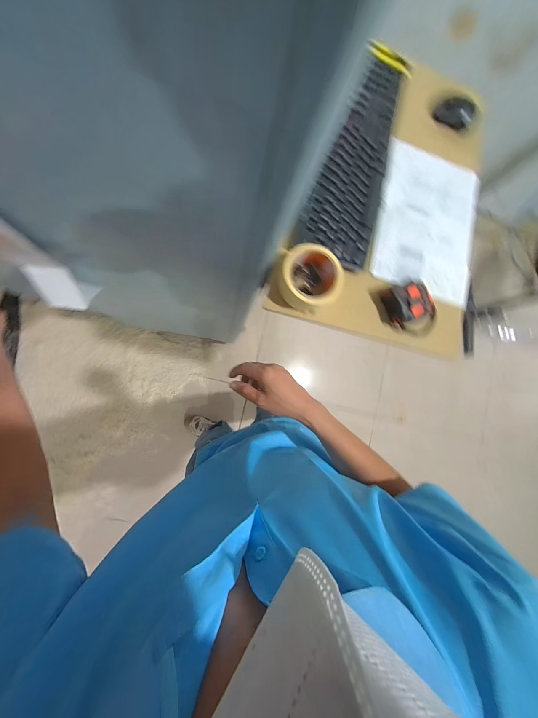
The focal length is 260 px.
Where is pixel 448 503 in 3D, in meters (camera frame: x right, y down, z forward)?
(0.228, 0.182, 0.331)

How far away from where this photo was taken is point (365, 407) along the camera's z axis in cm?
160.1

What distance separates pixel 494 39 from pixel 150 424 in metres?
2.206

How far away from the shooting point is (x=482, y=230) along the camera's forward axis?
169.7 cm

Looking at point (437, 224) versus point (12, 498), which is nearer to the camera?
point (12, 498)

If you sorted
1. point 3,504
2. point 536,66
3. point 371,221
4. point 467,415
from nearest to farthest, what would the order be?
point 3,504, point 371,221, point 536,66, point 467,415

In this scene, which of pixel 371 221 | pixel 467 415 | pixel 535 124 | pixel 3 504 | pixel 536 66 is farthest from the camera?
pixel 467 415

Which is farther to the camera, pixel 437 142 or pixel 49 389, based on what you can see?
pixel 49 389

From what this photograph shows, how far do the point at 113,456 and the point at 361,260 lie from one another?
4.764ft

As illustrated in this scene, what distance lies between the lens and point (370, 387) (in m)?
1.604

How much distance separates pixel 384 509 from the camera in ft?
0.872

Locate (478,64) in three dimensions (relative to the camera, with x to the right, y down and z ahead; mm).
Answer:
(863, -1214, 1080)

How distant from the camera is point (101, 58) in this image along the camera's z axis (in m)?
0.414

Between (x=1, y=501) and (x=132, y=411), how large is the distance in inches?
43.76

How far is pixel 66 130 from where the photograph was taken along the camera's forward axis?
44.3cm

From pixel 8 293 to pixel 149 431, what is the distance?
3.004 feet

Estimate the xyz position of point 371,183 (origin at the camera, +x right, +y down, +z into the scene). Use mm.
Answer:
(185, -318, 475)

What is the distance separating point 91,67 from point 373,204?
1.680 feet

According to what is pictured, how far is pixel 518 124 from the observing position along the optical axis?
119.8cm

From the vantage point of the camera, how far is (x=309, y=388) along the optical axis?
5.908 feet

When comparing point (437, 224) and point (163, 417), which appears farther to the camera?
point (163, 417)

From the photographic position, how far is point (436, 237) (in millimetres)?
515

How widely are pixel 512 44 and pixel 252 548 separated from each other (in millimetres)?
1844
